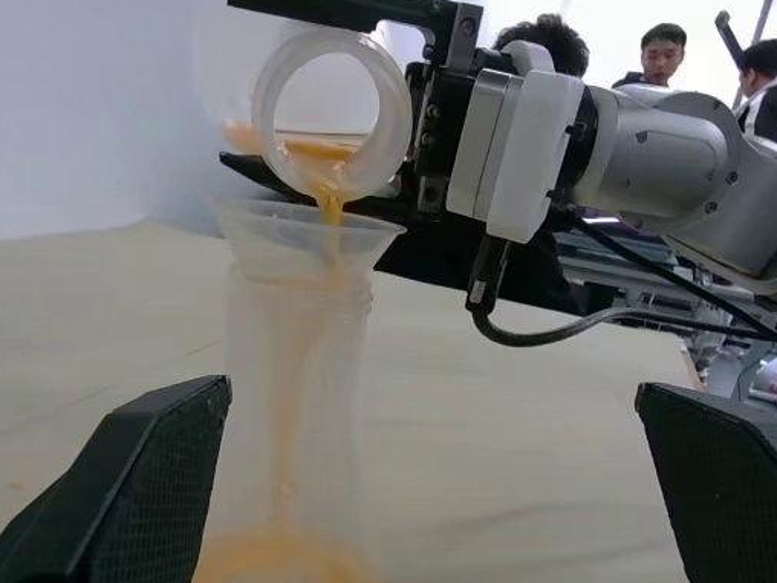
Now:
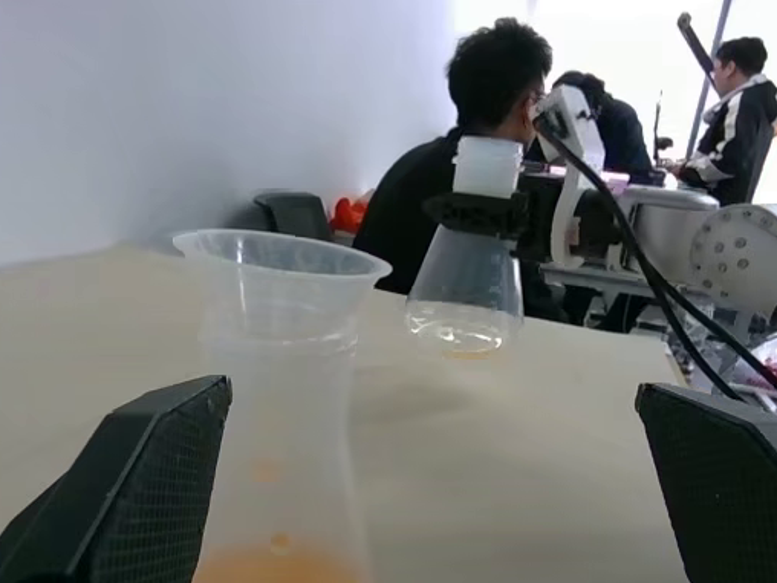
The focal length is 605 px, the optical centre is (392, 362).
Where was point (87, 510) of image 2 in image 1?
on the gripper
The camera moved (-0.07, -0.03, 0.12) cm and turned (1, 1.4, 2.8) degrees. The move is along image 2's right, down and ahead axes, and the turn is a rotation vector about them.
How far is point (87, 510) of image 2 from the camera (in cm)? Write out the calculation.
Same point in image 1: it moves with the camera, so can't triangulate
Depth ~ 6.1 cm
